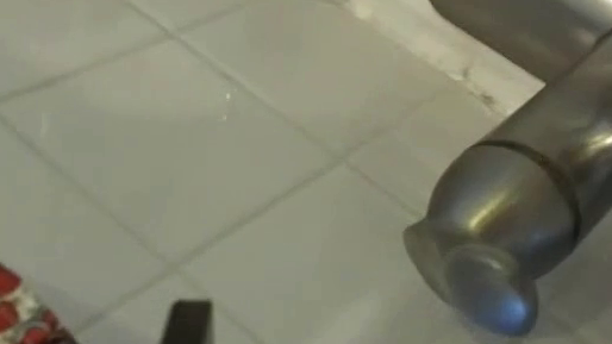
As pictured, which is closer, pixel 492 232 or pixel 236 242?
pixel 492 232

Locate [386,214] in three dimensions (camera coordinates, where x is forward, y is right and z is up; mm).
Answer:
(383, 35, -19)

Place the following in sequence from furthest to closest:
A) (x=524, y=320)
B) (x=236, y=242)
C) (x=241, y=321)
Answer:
(x=236, y=242)
(x=241, y=321)
(x=524, y=320)

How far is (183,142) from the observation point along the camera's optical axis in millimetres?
384

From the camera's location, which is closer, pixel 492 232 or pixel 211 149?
pixel 492 232

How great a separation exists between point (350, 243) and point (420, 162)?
0.07m

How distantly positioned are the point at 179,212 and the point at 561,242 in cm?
14.9

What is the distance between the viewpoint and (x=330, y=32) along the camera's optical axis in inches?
19.11

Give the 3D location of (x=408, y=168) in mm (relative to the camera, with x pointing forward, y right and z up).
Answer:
(413, 48, 1)

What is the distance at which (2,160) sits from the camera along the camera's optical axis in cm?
34.6

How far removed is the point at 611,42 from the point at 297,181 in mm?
153

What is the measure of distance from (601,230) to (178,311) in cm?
31.0

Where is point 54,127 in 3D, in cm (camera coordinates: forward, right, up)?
(36.8, -10.6, 1.8)

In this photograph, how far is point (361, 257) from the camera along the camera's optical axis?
358 millimetres

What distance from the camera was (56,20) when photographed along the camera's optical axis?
0.43 m

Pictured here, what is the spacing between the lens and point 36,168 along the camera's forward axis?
348 mm

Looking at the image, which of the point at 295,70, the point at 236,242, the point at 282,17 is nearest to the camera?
the point at 236,242

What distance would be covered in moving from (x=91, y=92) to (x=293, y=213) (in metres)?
0.11

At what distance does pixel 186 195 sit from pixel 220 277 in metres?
0.04

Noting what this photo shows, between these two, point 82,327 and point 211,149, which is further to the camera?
point 211,149

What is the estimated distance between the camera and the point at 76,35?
422 millimetres

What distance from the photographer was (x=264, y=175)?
14.98 inches

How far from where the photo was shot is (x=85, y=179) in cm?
35.0
